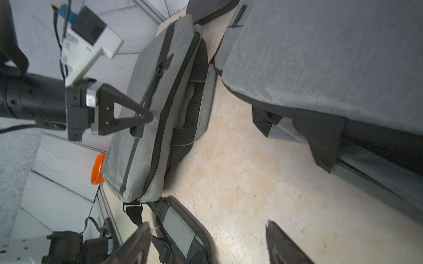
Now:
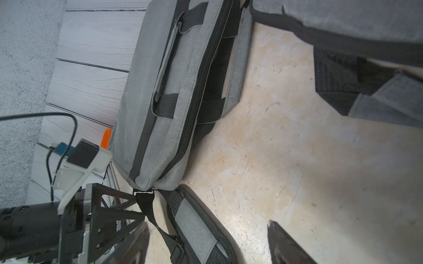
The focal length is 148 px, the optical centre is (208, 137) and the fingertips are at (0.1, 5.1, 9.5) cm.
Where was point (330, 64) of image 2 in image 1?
[255, 107]
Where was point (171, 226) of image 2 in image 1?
[159, 231]
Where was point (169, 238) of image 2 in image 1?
[158, 240]
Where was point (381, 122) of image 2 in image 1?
[284, 140]
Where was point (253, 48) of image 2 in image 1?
[217, 91]
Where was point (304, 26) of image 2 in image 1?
[231, 90]
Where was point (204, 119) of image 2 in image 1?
[180, 141]
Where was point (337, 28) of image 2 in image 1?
[245, 93]
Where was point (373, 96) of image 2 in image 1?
[277, 125]
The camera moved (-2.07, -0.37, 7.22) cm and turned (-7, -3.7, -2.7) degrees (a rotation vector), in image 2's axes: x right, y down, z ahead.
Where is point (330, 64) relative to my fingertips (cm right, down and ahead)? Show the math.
Same point in image 1: (255, 107)
Lens distortion: small
Without the rotation = (255, 107) rotated by (7, 3.7, 2.7) degrees = (269, 89)
Parallax in x = 269 - 330 = -61 px
Pixels from centre = 269 - 208 = 61 px
Depth = (focal length * move right - pixels from centre * move ahead) / parallax = (148 * (-2.07) - 61 * 7.22) / (-61) = (-306.36 - 440.42) / (-61) = -746.78 / (-61) = 12.2 cm
Right of the camera: about 10.0 cm
Down from the camera: about -5.7 cm
Offset = (right, down, depth) - fingertips = (10.0, -5.7, 12.2) - (0.1, 5.1, 9.5) = (9.9, -10.8, 2.7) cm
Would the fingertips close on that exact spot? no
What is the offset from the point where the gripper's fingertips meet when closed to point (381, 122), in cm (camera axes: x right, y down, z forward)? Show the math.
Same point in image 1: (284, 140)
Lens distortion: small
Without the rotation = (284, 140) rotated by (7, 3.7, 2.7) degrees = (297, 126)
Parallax in x = 297 - 381 = -84 px
Pixels from centre = 297 - 208 = 89 px
Depth = (focal length * move right - pixels from centre * move ahead) / parallax = (148 * (-2.07) - 89 * 7.22) / (-84) = (-306.36 - 642.58) / (-84) = -948.94 / (-84) = 11.3 cm
Right of the camera = (x - centre x) * depth / focal length = (381 - 208) * 11.3 / 148 = 13.2 cm
Down from the camera = (y - centre y) * depth / focal length = (122 - 137) * 11.3 / 148 = -1.1 cm
Offset = (right, down, depth) - fingertips = (13.2, -1.1, 11.3) - (0.1, 5.1, 9.5) = (13.1, -6.2, 1.8) cm
Would the fingertips close on that exact spot? no
